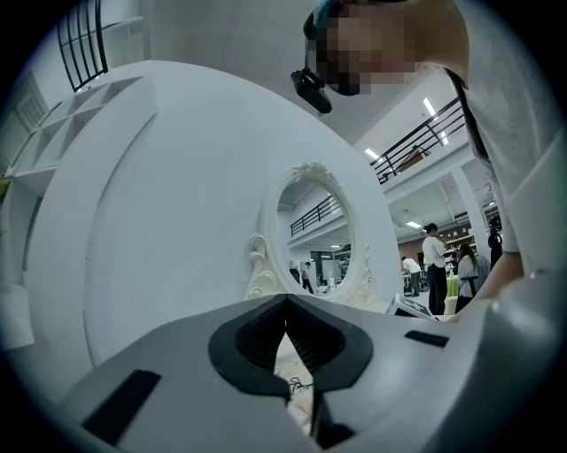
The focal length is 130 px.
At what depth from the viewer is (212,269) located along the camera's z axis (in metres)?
0.402

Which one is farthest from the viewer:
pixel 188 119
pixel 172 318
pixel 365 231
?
pixel 365 231

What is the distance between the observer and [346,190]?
2.552ft

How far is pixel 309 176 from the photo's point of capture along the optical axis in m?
0.691

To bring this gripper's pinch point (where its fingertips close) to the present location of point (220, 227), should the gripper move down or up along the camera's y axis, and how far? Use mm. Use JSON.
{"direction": "up", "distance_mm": 48}

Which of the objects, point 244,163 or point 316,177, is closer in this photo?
point 244,163

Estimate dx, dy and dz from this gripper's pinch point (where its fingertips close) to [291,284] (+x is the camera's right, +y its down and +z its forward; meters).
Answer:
(0.022, 0.156, 0.346)

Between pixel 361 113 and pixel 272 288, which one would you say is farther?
pixel 361 113

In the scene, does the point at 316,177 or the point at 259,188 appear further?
the point at 316,177

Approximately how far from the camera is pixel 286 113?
0.802m

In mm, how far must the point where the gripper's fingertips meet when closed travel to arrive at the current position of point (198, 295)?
417

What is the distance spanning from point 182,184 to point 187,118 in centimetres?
42.9

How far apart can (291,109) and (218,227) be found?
1.064 metres

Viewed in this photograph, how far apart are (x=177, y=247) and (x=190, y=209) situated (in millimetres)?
140

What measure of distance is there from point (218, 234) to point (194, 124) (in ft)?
1.926

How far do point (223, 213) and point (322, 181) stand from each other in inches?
21.50

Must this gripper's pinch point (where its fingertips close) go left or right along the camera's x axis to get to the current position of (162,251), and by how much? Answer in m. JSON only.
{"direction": "left", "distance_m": 0.404}

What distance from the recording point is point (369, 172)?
1.090 m

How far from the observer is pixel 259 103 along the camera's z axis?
28.83 inches

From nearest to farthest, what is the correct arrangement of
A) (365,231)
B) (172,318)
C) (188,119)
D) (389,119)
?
(172,318), (188,119), (365,231), (389,119)

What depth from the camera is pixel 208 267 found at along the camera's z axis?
400 millimetres

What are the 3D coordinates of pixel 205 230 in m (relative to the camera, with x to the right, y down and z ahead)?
(-0.265, 0.015, 0.425)

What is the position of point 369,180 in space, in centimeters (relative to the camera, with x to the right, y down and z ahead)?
(76.4, -39.9, 101.9)

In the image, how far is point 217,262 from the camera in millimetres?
415

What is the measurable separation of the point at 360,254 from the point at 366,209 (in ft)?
1.225

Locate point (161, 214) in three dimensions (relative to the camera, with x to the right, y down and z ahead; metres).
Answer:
(-0.423, -0.041, 0.373)

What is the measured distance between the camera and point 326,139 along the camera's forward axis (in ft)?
2.966
